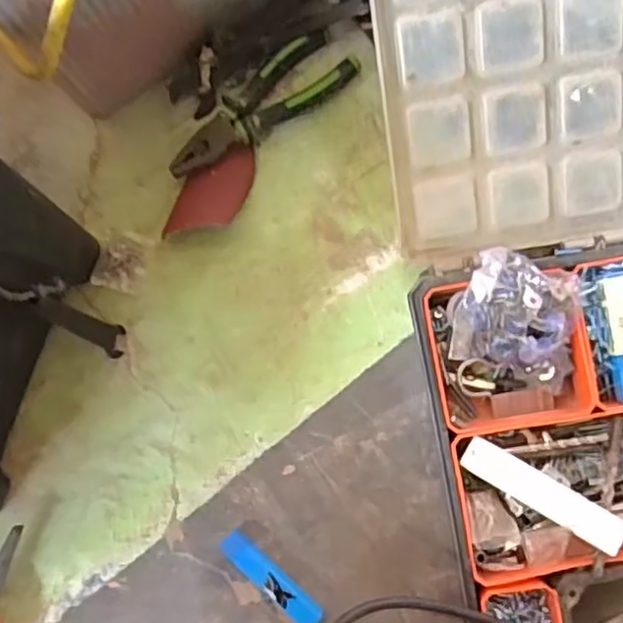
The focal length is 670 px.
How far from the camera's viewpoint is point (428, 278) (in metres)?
0.502

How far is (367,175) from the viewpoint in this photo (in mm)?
564

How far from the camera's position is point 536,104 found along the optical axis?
48.0 cm

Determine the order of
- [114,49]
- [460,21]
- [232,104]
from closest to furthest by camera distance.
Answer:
[460,21] → [114,49] → [232,104]

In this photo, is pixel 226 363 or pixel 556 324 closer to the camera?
pixel 556 324

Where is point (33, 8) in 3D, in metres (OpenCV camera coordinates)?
(-0.174, -0.189, 0.435)

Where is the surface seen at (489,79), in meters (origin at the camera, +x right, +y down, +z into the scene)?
(0.124, -0.161, 0.473)

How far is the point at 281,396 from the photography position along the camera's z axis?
550 mm

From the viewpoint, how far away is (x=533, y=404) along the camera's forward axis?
1.682 ft

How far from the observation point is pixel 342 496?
0.535 meters

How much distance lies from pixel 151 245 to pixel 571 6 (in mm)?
362

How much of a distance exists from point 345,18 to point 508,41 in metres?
0.166

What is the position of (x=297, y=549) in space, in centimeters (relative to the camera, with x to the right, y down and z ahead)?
(-1.1, 19.1, 53.4)

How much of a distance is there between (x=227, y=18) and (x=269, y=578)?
0.446m

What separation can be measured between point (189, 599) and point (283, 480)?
0.121 metres

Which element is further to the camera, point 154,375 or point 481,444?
point 154,375

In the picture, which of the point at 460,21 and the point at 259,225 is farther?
the point at 259,225

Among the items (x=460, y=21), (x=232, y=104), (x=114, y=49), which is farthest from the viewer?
(x=232, y=104)

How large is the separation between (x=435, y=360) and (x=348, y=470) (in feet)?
0.391

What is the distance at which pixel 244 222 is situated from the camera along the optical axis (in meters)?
0.571

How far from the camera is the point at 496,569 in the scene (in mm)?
475

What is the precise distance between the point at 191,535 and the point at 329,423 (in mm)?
145

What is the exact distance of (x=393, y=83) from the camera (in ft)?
1.544
